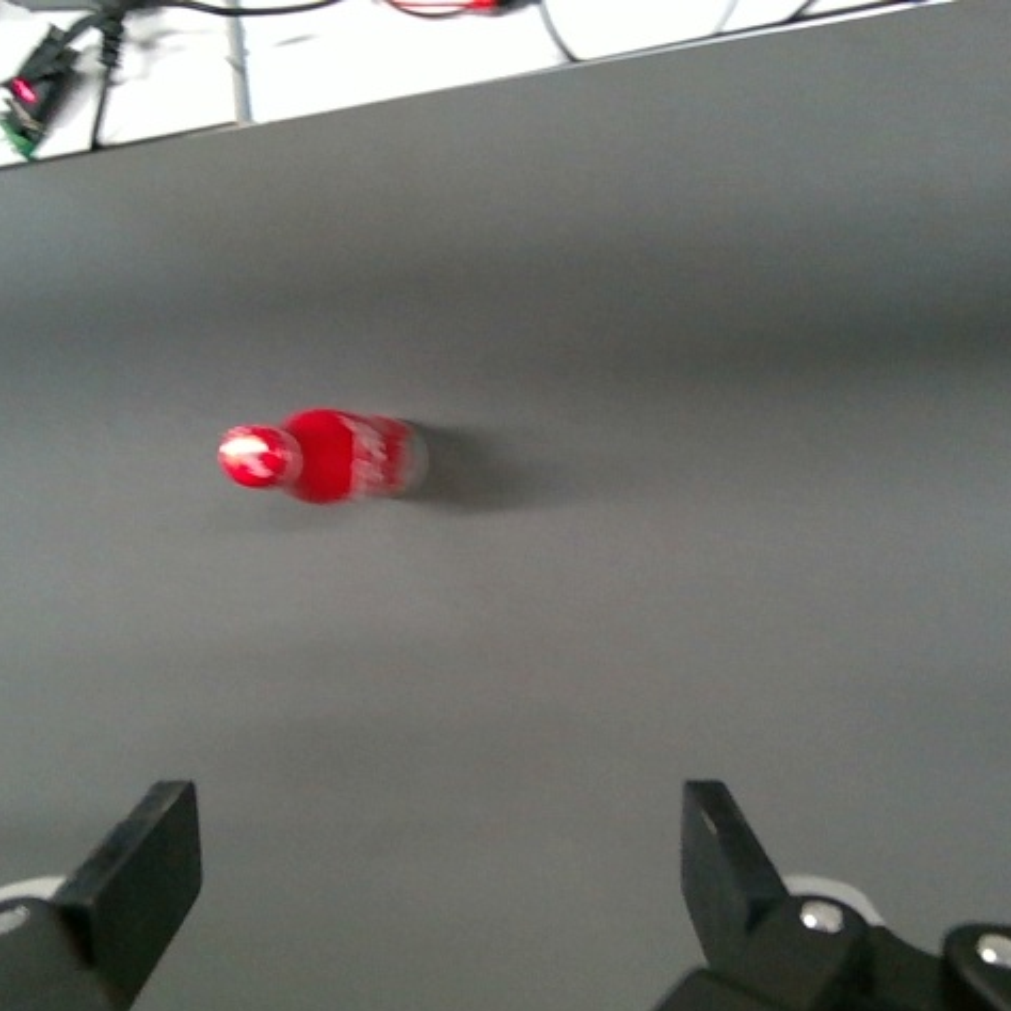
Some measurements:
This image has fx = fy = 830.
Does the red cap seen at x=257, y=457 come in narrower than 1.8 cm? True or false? false
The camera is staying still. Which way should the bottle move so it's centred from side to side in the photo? right
